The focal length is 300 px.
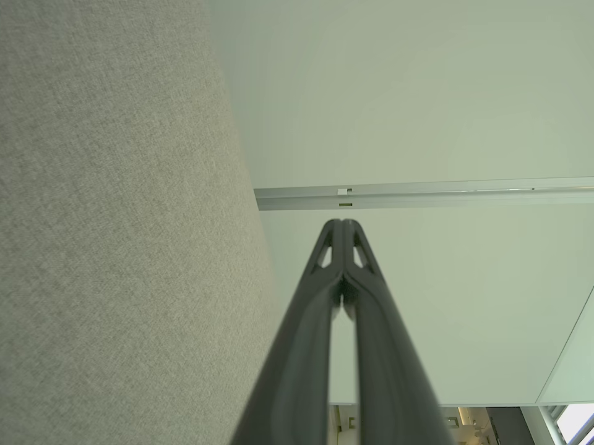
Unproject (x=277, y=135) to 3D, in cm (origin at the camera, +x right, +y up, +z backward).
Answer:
(-4.3, 20.2, -69.7)

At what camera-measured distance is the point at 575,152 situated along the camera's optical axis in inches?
22.92

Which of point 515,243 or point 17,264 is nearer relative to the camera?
point 17,264

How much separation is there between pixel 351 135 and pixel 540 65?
0.392 meters

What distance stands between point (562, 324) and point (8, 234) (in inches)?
48.90

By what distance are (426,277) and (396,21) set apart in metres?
0.659

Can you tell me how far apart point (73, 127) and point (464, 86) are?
64.6 centimetres

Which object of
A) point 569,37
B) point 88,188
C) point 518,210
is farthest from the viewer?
point 518,210

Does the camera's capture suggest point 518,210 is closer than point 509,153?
No

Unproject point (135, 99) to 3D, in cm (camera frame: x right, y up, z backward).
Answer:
(-10.4, 8.0, -20.1)

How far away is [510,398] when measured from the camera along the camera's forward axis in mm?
1060

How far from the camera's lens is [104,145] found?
0.589 feet

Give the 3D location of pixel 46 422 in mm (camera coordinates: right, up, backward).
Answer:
(-120, -96, -151)

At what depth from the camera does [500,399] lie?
1067 millimetres

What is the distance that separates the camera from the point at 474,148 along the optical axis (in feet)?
2.048

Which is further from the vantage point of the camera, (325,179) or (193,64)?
(325,179)

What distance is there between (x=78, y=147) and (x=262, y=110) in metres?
0.551

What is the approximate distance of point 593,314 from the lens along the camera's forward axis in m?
0.816

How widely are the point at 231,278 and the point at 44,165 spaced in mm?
216

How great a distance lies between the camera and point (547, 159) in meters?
0.603

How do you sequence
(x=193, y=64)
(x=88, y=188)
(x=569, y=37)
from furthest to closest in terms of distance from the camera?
(x=569, y=37) → (x=193, y=64) → (x=88, y=188)

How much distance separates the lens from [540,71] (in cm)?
51.7

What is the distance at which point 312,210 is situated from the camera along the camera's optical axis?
2.631 ft
